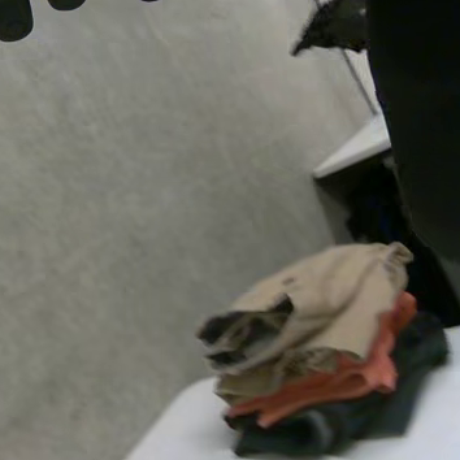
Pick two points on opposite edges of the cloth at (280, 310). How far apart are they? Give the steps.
True size ≈ 21.6 cm
Edge pixels: (208, 319), (395, 297)
Size in the image = √((395 - 208)² + (319 - 297)²) = 188 px
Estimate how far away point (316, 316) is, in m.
0.52
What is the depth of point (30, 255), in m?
0.80
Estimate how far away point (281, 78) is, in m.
1.84
